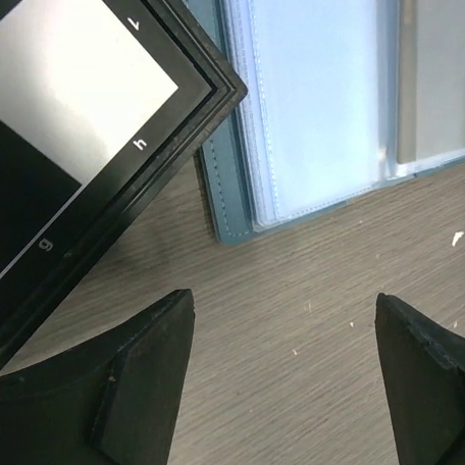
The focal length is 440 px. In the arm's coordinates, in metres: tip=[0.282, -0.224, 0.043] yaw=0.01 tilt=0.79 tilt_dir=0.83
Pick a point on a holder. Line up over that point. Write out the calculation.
Holder: at (317, 112)
Going straight down, the gripper lands at: (238, 272)
Offset right in the picture: about 0.027 m
Offset up in the picture: about 0.061 m
Picture right, in the arm's axes = (cos(yaw), sin(yaw)) = (cos(0.01), sin(0.01)) = (1.000, 0.010)
Picture up, in the arm's axes = (-sin(yaw), cos(yaw)) = (-0.010, 1.000)
Move = offset right * picture right + offset up * picture up = 0.027 * (1.000, 0.010) + 0.061 * (-0.010, 1.000) = (0.026, 0.061) m
New position = tip + move = (0.282, -0.224) + (0.026, 0.061) = (0.308, -0.163) m
Distance to move = sqrt(0.026^2 + 0.061^2) = 0.066 m
Lined up before moving (within 0.02 m)? 0.066 >= 0.02, so no
